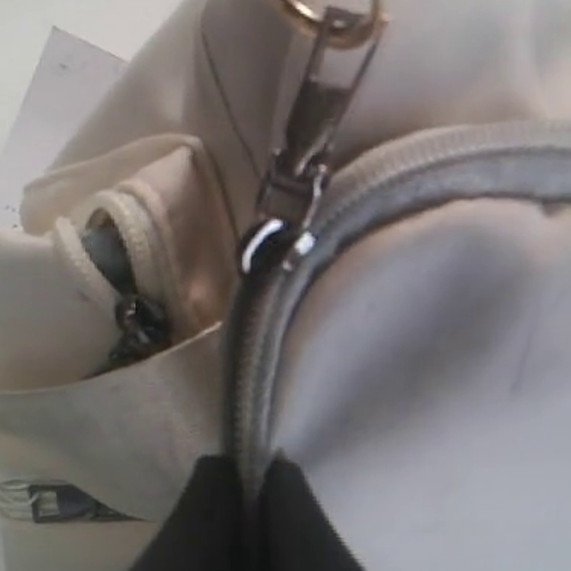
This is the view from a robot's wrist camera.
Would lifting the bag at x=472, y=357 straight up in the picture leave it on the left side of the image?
No.

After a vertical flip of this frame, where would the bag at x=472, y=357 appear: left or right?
Right.

